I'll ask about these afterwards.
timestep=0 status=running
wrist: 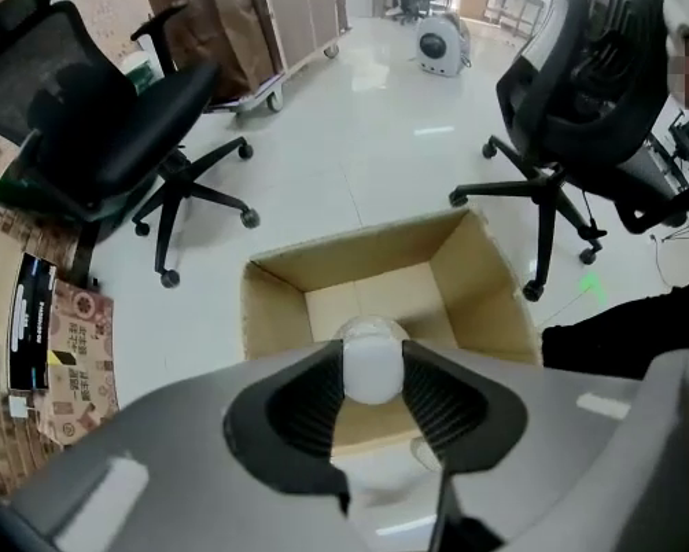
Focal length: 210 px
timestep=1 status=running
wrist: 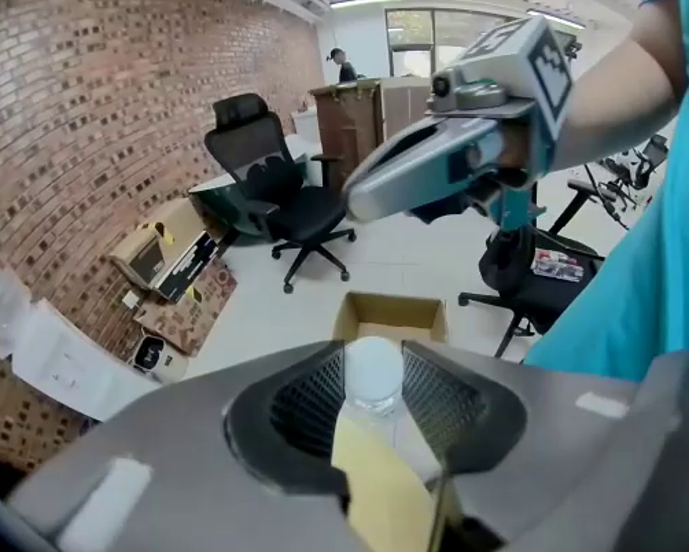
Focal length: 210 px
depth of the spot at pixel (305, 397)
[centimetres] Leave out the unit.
8.0
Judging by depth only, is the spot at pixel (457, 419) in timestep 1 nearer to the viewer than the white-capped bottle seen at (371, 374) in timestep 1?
Yes
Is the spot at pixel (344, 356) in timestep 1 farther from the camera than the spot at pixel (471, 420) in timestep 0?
Yes
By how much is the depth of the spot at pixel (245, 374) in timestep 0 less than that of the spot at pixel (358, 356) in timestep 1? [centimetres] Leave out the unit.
3.1
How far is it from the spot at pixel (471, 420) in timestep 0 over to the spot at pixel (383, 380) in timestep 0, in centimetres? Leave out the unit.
5.3
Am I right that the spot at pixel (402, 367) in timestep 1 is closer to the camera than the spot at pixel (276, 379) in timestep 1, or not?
No
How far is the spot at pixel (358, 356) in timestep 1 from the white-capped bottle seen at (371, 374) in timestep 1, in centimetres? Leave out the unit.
1.2
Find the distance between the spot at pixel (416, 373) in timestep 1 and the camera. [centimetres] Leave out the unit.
9.6
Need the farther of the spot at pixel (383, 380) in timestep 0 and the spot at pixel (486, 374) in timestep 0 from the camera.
spot at pixel (383, 380) in timestep 0
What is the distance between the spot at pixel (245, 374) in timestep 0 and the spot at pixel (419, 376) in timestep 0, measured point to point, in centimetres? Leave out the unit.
7.8
